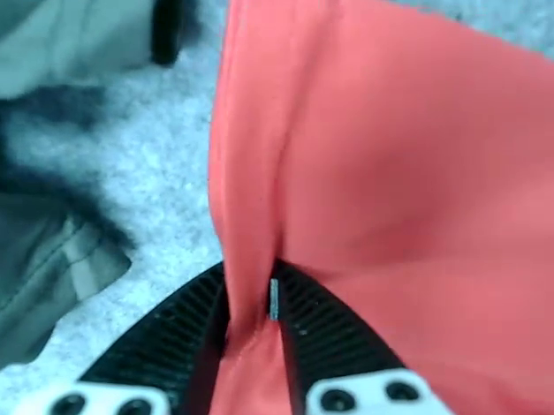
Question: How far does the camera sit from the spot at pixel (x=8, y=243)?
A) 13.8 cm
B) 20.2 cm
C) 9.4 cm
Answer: C) 9.4 cm

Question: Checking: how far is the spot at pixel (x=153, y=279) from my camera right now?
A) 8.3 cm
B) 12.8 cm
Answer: B) 12.8 cm

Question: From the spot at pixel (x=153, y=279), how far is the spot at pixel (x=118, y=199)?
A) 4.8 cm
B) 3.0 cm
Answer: B) 3.0 cm

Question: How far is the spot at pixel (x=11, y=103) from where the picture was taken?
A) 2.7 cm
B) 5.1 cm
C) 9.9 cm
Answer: C) 9.9 cm

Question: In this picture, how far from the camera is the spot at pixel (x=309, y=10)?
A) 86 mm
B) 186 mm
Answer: A) 86 mm

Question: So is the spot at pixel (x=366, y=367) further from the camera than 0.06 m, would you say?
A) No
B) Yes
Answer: B) Yes

